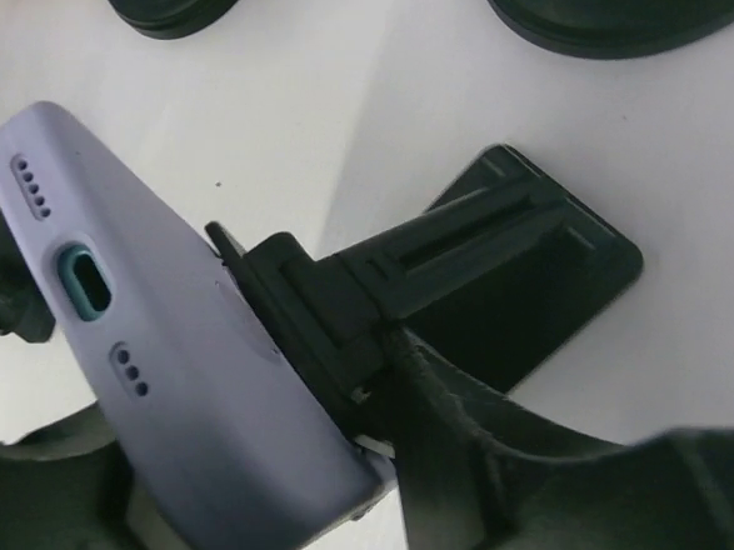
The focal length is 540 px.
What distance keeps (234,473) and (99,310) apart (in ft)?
0.10

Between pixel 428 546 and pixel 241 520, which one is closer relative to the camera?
pixel 241 520

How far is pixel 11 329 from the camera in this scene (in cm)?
28.4

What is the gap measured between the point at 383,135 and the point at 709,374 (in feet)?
0.47

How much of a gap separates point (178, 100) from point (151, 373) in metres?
0.24

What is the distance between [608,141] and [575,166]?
0.01 metres

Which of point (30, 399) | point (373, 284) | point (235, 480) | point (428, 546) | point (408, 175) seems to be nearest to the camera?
point (235, 480)

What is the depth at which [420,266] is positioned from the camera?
0.469 feet

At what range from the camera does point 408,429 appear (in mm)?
108

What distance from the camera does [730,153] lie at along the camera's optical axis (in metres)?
0.19

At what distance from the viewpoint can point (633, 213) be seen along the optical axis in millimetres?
195

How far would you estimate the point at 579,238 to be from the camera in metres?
0.19

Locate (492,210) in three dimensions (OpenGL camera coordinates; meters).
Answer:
(0.037, 0.019, -0.168)

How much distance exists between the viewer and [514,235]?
163 millimetres

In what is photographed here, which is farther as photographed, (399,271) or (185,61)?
(185,61)

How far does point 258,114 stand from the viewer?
10.01 inches

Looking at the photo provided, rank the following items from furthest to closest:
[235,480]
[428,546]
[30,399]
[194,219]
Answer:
[30,399] → [194,219] → [428,546] → [235,480]

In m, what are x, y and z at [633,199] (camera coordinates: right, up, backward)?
(0.091, 0.026, -0.195)

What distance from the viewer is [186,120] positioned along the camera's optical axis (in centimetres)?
27.0

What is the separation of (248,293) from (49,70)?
0.29 metres

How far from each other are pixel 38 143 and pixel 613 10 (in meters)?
0.19

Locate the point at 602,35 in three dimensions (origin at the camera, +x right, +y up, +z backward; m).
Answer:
(0.081, 0.083, -0.196)

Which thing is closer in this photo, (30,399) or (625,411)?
(625,411)
